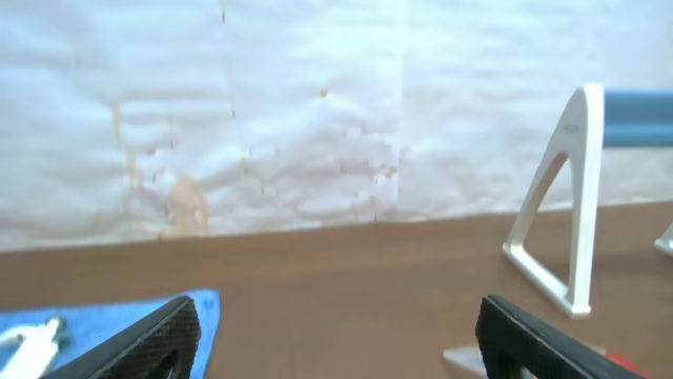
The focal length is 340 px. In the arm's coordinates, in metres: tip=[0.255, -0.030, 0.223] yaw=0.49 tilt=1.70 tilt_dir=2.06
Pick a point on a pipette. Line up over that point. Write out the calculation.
Pipette: pixel (26, 342)
Where the gripper would land: below the picture
Error right in the picture ≈ -0.327 m
Error up in the picture ≈ 0.184 m
Picture right, in the arm's axes = (cos(yaw), sin(yaw)) = (cos(0.49), sin(0.49)) = (0.882, 0.471)
Picture up, in the arm's axes = (-sin(yaw), cos(yaw)) = (-0.471, 0.882)
Move = error right · picture right + error up · picture up = -0.327 · (0.882, 0.471) + 0.184 · (-0.471, 0.882) = (-0.375, 0.008) m
New position = tip + move = (0.255, -0.030) + (-0.375, 0.008) = (-0.120, -0.022) m
Distance to move = √((-0.375)² + 0.008²) = 0.375 m
Lined up before moving (within 0.02 m)? 0.375 ≥ 0.02, so no
